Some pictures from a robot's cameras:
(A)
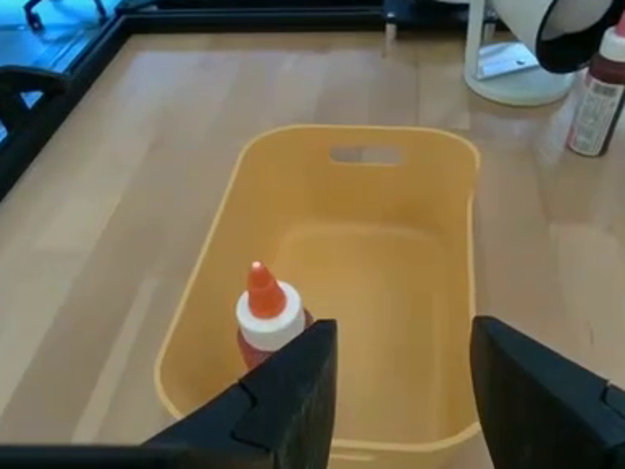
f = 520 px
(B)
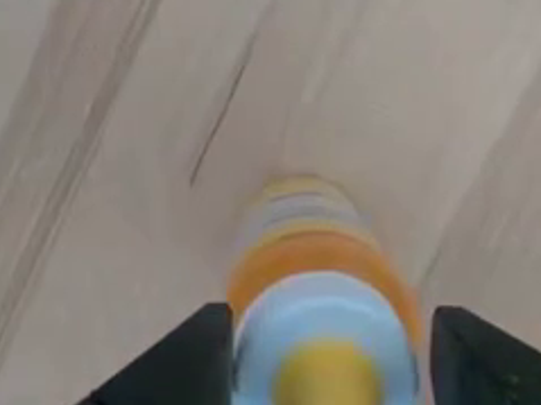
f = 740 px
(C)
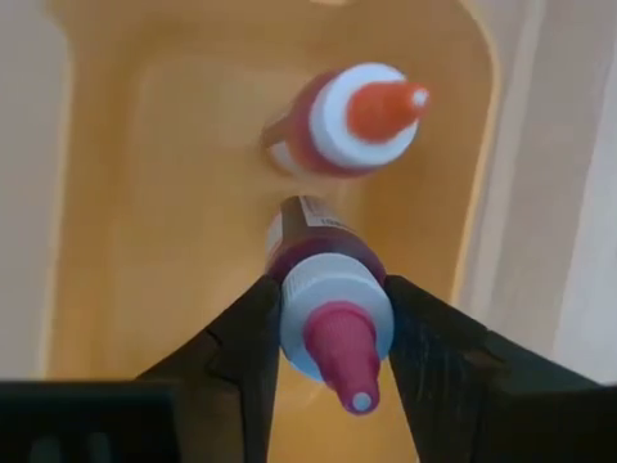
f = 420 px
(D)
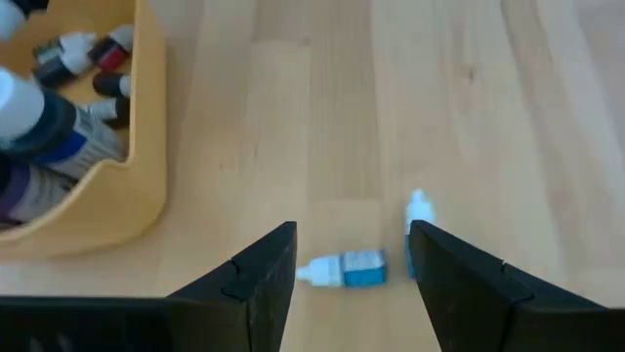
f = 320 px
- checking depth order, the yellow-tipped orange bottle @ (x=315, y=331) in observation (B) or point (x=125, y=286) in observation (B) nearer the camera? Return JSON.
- {"result": "yellow-tipped orange bottle @ (x=315, y=331) in observation (B)"}
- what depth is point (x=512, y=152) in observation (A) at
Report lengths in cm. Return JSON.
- {"result_cm": 43.6}
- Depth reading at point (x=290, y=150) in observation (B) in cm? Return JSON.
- {"result_cm": 18.5}
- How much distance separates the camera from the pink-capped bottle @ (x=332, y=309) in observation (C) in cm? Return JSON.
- {"result_cm": 8.5}
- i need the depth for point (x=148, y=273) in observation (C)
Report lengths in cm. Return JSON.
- {"result_cm": 18.9}
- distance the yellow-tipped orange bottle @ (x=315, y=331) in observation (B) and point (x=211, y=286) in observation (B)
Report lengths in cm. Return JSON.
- {"result_cm": 9.1}
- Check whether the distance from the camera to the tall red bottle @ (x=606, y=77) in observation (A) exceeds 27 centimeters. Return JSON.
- {"result": true}
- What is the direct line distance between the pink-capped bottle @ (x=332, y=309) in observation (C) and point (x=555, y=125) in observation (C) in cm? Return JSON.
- {"result_cm": 20.5}
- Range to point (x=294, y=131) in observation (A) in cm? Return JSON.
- {"result_cm": 34.6}
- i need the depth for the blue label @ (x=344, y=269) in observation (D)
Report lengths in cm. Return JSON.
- {"result_cm": 17.3}
